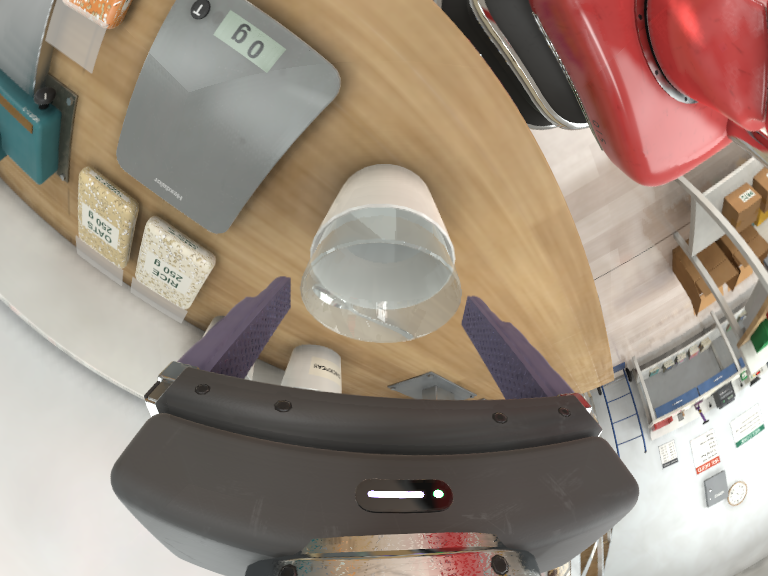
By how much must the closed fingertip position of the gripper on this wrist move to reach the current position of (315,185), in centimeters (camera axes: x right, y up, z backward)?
(-6.2, 10.9, -5.3)

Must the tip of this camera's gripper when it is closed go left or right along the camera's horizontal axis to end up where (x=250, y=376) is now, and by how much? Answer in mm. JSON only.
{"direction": "left", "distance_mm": 212}

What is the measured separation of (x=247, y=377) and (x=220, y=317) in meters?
0.115

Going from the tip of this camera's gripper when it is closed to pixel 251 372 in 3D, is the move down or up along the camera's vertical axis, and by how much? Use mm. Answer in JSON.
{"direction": "down", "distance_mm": 128}

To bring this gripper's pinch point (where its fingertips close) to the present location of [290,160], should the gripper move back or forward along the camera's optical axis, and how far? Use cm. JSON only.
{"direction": "forward", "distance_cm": 3.2}

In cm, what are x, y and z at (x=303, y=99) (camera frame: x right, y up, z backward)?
(-6.1, 14.3, -18.2)

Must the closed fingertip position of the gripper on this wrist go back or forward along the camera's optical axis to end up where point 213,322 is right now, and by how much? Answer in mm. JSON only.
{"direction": "forward", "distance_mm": 220}

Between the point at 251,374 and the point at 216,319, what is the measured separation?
0.110 m

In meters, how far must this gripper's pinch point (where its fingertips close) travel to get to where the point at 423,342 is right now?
0.282

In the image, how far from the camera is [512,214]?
27.6 cm

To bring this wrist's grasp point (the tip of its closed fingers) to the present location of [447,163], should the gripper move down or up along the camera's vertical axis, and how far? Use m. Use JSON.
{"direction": "up", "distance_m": 0.122}

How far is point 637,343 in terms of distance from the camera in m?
2.229

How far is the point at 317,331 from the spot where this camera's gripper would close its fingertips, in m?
0.274

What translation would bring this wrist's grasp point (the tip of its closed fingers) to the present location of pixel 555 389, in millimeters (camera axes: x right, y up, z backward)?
(75, -32, 108)

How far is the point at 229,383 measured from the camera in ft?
0.231

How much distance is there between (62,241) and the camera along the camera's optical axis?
284 millimetres

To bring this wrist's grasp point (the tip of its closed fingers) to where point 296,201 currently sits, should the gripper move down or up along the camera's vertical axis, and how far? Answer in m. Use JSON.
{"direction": "up", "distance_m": 0.097}

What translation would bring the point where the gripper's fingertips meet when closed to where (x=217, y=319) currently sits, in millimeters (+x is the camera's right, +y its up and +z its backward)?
(-276, -43, -222)

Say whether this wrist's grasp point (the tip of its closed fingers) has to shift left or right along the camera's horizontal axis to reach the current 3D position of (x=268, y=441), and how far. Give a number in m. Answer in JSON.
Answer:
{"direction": "left", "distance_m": 0.022}
